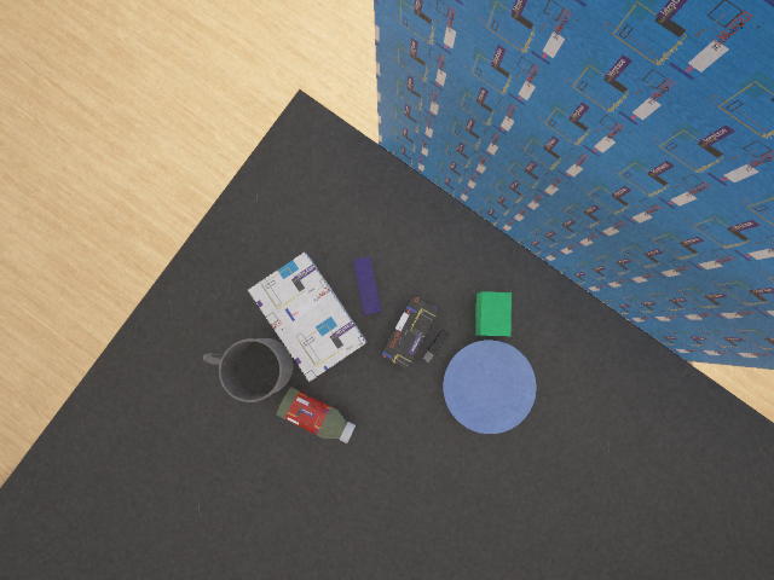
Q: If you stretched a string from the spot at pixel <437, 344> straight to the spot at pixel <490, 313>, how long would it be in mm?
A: 99
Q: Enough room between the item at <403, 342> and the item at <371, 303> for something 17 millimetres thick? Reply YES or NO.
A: YES
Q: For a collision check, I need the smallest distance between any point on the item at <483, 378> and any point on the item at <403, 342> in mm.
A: 54
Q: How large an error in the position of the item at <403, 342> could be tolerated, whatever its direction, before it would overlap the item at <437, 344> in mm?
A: 15
